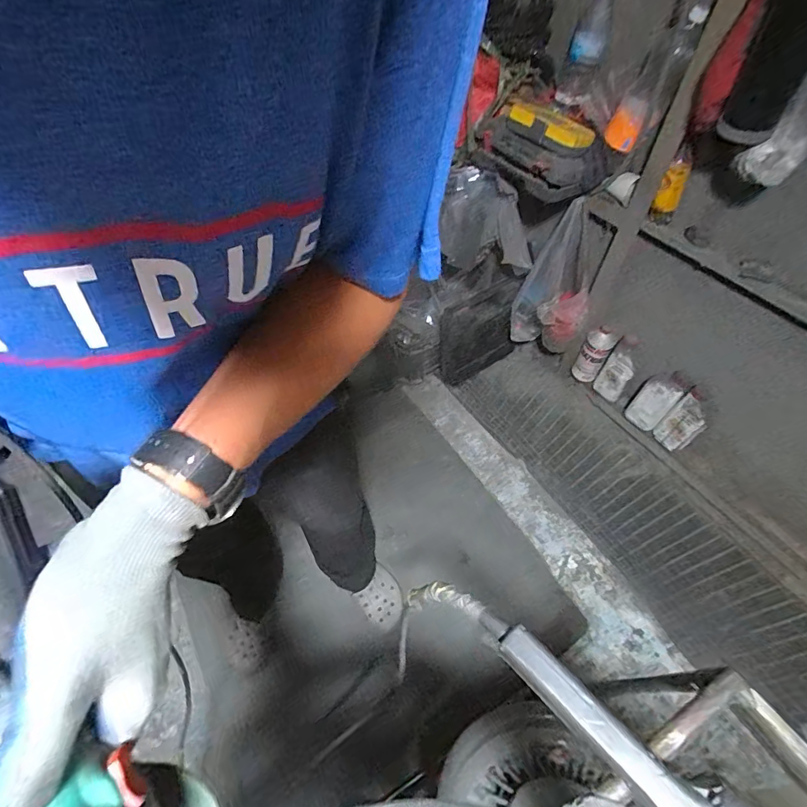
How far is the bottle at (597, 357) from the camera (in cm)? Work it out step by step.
Edges: (608, 328), (575, 380)
True size ≈ 20.1 cm
Size in pixels = √((608 − 575)² + (380 − 328)²) = 62 px
Focal length ≈ 440 px
Distance from the camera = focal length × true size ÷ size in pixels = 440 × 20.1 ÷ 62 = 142.6 cm
